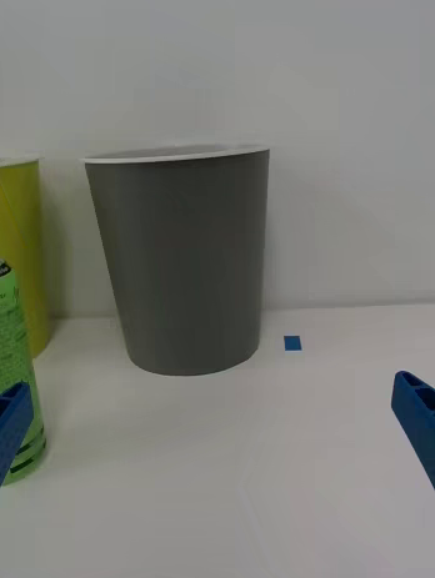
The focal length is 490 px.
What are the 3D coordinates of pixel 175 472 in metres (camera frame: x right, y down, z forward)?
(-0.032, 0.139, 0.385)

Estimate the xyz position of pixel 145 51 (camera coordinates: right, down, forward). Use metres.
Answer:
(-0.086, -0.284, 0.563)

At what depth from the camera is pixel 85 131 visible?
0.602m

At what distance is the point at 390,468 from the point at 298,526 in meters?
0.092

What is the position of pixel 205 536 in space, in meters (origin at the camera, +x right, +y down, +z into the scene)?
(-0.008, 0.159, 0.328)

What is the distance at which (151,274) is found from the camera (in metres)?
0.476

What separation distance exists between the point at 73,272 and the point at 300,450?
1.346ft

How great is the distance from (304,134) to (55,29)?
325 millimetres

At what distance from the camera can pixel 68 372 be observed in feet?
1.780

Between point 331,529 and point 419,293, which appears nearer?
point 331,529

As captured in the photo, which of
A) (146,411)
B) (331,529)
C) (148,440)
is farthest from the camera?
(146,411)

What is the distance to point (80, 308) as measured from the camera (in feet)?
2.276

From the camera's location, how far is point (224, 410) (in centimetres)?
45.9

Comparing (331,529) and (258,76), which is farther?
(258,76)

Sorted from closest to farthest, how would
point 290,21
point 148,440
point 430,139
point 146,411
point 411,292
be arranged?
1. point 148,440
2. point 146,411
3. point 290,21
4. point 430,139
5. point 411,292

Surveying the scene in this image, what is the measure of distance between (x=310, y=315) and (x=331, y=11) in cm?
37.2

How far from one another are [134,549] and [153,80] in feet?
1.609

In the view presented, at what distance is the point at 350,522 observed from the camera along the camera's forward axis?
332 mm

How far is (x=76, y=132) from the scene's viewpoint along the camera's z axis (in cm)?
60.3

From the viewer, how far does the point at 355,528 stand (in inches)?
12.86

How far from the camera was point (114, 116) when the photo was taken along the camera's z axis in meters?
0.594

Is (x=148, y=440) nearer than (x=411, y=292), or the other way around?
(x=148, y=440)

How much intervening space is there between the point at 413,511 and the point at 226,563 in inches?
5.10
